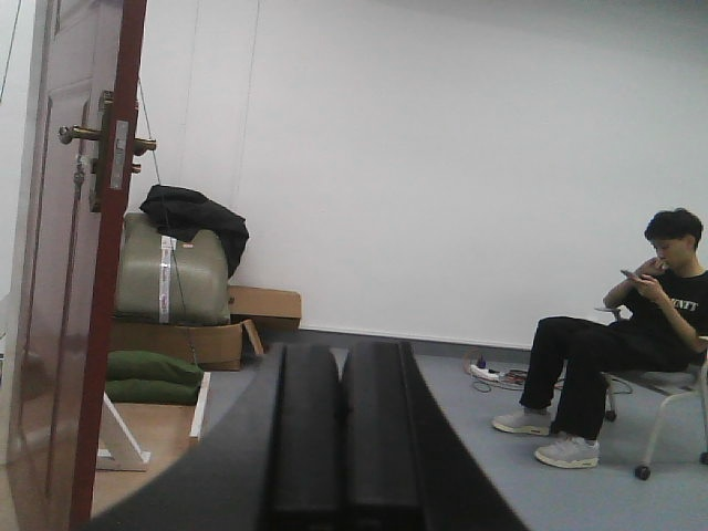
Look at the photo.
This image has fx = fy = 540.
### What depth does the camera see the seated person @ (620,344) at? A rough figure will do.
2.4 metres

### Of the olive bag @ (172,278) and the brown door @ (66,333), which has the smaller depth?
the brown door

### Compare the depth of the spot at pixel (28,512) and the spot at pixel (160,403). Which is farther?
the spot at pixel (160,403)

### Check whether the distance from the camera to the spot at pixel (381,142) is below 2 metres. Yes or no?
no

